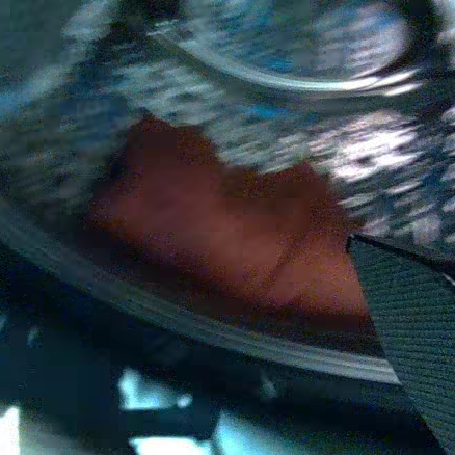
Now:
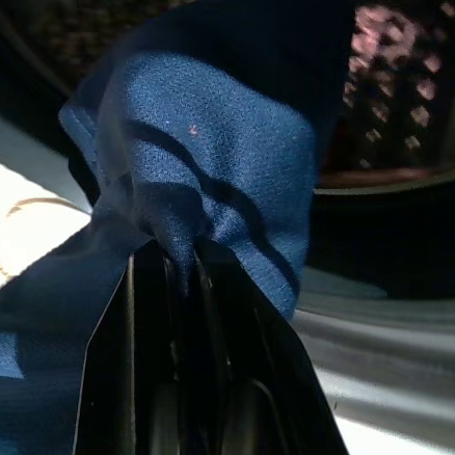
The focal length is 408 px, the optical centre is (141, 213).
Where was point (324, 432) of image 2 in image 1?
on the gripper
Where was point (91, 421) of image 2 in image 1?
on the gripper
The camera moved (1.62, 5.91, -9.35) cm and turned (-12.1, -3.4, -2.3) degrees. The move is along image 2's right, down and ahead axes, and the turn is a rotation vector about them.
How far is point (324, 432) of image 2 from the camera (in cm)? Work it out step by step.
In image 1: it moves with the camera, so can't triangulate
Depth ≈ 5.9 cm
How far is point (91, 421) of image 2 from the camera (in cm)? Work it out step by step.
In image 1: it moves with the camera, so can't triangulate
Depth ≈ 6.2 cm
